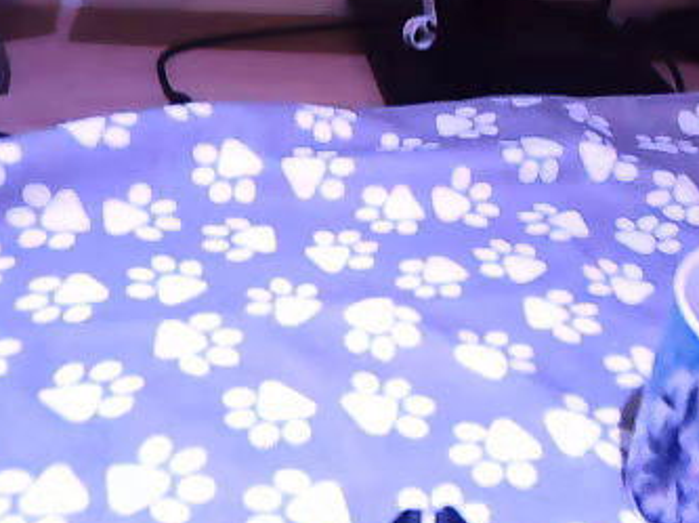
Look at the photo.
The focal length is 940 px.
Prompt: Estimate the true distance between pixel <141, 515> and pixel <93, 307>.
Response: 10.5 centimeters

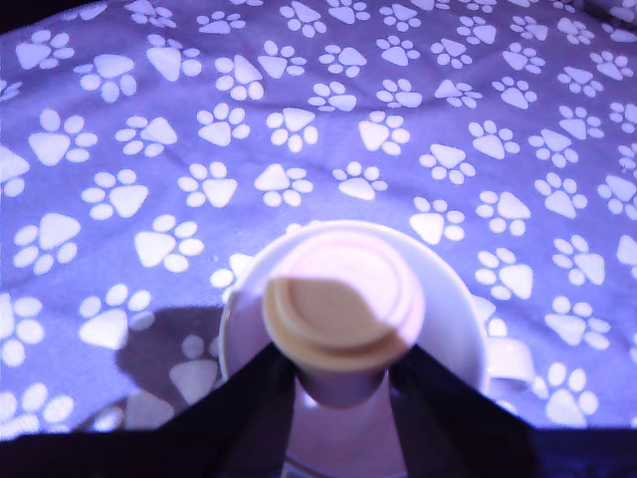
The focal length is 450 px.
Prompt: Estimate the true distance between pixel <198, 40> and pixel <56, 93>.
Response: 9.4 centimeters

